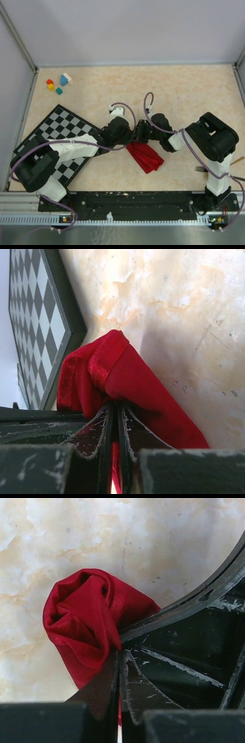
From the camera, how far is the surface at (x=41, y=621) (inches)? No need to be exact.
7 inches
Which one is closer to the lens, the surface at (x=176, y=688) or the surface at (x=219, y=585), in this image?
the surface at (x=219, y=585)
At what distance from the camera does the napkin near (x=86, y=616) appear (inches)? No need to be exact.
6 inches
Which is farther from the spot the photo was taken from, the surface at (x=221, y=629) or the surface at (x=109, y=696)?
the surface at (x=221, y=629)
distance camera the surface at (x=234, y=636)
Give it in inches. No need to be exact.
5 inches
